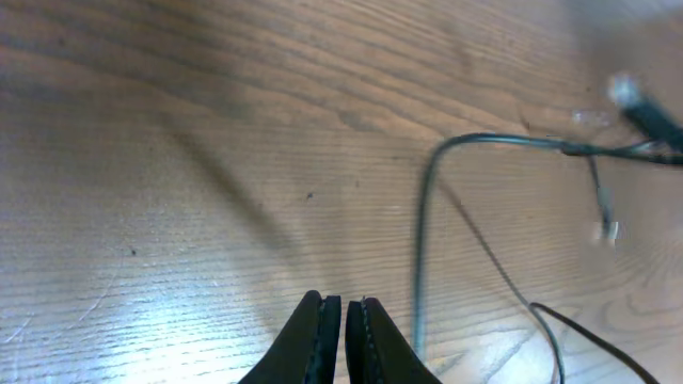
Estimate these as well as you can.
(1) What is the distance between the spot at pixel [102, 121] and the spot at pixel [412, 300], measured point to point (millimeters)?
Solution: About 227 mm, straight-line.
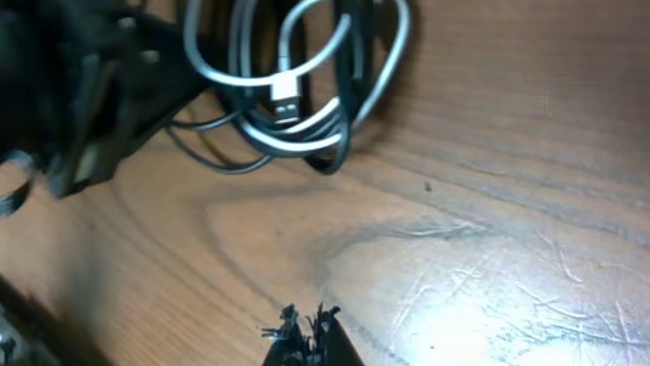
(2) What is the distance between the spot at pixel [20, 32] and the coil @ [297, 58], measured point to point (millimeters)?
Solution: About 125 mm, straight-line.
